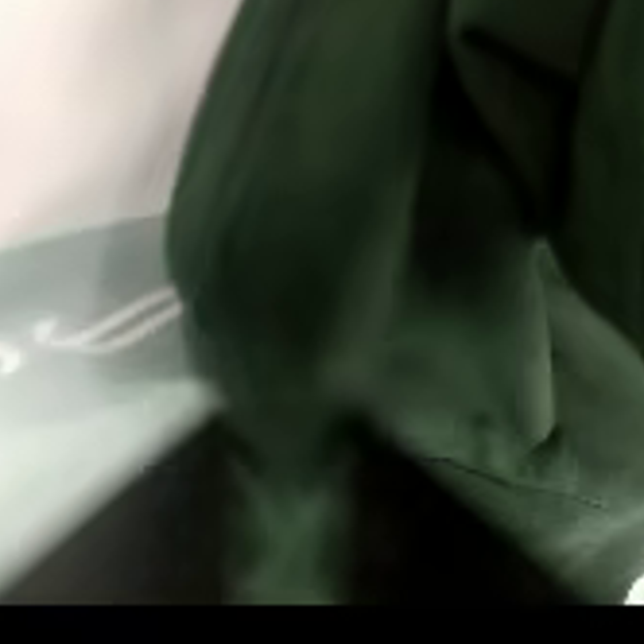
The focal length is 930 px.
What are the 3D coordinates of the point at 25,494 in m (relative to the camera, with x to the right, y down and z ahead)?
(-0.053, 0.031, 0.165)

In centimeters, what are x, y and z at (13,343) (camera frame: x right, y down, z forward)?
(-4.9, 0.3, 14.8)

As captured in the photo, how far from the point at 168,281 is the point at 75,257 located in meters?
0.018

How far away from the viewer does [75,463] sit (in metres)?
0.167

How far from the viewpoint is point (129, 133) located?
0.142 metres

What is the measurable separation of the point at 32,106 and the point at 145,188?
2.3 cm

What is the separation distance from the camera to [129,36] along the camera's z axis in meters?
0.134

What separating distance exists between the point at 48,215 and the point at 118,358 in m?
0.031

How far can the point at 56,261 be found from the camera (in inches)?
5.73

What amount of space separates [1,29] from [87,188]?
0.027 m

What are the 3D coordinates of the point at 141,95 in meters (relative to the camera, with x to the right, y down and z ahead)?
(-0.027, -0.034, 0.140)

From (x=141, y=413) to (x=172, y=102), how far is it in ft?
0.190

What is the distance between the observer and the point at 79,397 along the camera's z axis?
6.32 inches

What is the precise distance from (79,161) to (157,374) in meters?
0.044

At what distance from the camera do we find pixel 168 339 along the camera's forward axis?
164 millimetres

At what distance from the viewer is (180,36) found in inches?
5.46

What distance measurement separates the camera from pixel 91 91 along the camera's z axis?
135mm

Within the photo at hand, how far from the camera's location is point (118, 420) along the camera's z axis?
168mm
